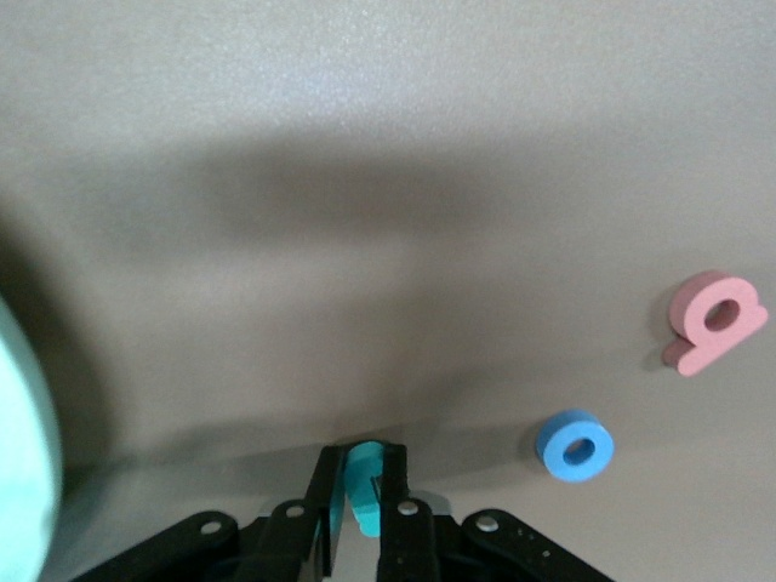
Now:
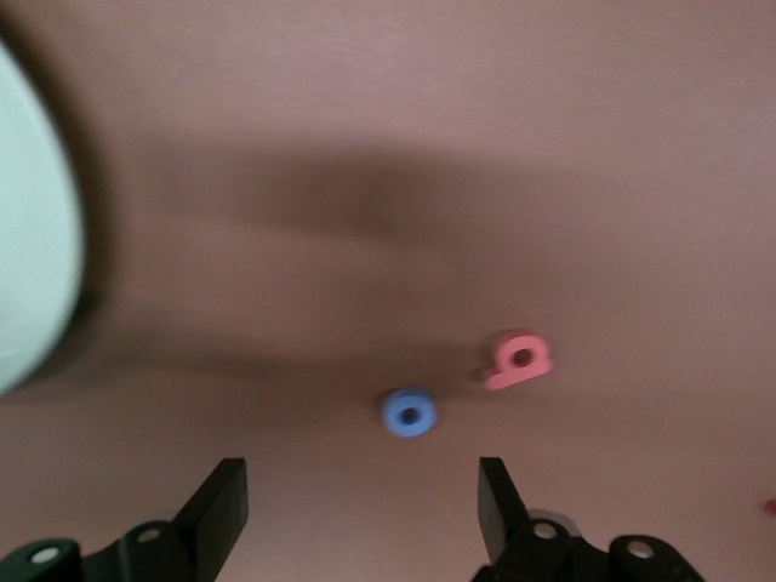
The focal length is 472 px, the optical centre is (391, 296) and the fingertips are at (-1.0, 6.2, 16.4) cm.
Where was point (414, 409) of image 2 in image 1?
[583, 439]
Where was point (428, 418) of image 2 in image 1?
[608, 444]
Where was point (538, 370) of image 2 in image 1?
[751, 325]
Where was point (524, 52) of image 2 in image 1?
out of view
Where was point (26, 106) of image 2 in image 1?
out of view
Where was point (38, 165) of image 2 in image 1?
out of view
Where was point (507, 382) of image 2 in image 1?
[709, 357]
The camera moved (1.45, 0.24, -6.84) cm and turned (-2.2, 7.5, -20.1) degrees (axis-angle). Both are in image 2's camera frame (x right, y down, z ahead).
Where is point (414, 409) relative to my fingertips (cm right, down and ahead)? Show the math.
In image 1: (583, 439)
Lens distortion: small
Corrected for the turn = (583, 439) rotated by (2.2, -7.5, 20.1) degrees = (460, 459)
Disparity in y = 459 - 409 = 50 px
Pixels from centre = 459 - 296 = 163 px
Depth = (focal length · move down - pixels from centre · move ahead) / disparity = (472 · 0.24 - 163 · (-6.84)) / 50 = (113.28 - (-1114.92)) / 50 = 1228.2 / 50 = 24.6 cm
Right of the camera = (x - centre x) · depth / focal length = (414 - 391) · 24.6 / 472 = 1.2 cm
Down from the camera = (y - centre y) · depth / focal length = (409 - 296) · 24.6 / 472 = 5.9 cm
From the fingertips = (right, down, depth) - fingertips = (1.2, 5.9, 24.6) - (-1.0, 6.2, 16.4) = (2.2, -0.3, 8.2) cm
If I closed now, would that point be between the fingertips? no
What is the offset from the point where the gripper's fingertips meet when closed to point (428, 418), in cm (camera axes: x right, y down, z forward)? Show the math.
In image 1: (608, 444)
Lens distortion: small
Corrected for the turn = (608, 444) rotated by (2.2, -7.5, 20.1) degrees = (480, 470)
Disparity in x = 480 - 428 = 52 px
Pixels from centre = 480 - 391 = 89 px
Depth = (focal length · move right - pixels from centre · move ahead) / disparity = (472 · 1.45 - 89 · (-6.84)) / 52 = (684.4 - (-608.76)) / 52 = 1293.16 / 52 = 24.9 cm
Right of the camera = (x - centre x) · depth / focal length = (428 - 391) · 24.9 / 472 = 2.0 cm
Down from the camera = (y - centre y) · depth / focal length = (418 - 296) · 24.9 / 472 = 6.4 cm
From the fingertips = (right, down, depth) - fingertips = (2.0, 6.4, 24.9) - (-1.0, 6.2, 16.4) = (3.0, 0.2, 8.5) cm
If I closed now, would that point be between the fingertips? no
